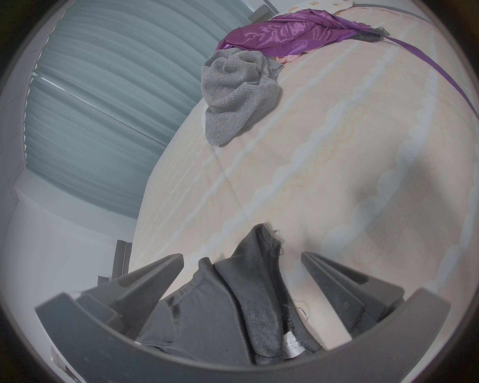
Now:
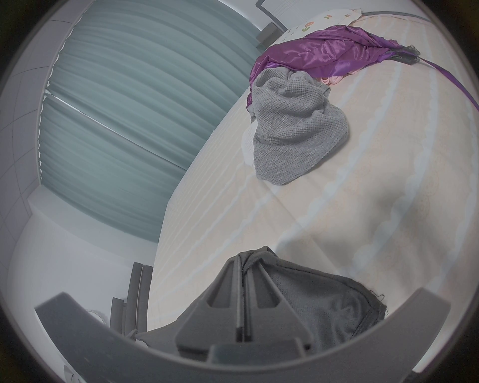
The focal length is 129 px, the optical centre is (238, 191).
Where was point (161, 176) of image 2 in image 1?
[142, 152]
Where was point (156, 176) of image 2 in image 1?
[138, 153]
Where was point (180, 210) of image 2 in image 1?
[156, 182]
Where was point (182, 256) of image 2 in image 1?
[153, 219]
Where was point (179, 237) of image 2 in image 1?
[153, 204]
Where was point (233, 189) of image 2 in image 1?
[193, 155]
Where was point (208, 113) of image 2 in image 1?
[191, 89]
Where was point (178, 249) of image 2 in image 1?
[151, 215]
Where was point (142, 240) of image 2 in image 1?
[125, 218]
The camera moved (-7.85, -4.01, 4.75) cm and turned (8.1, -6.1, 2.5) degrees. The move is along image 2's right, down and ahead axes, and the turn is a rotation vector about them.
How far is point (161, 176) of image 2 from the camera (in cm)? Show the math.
In image 1: (142, 152)
Lens distortion: too large to triangulate
Estimated depth ≈ 135.3 cm
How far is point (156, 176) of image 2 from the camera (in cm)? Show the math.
In image 1: (138, 153)
Lens distortion: too large to triangulate
Estimated depth ≈ 134.3 cm
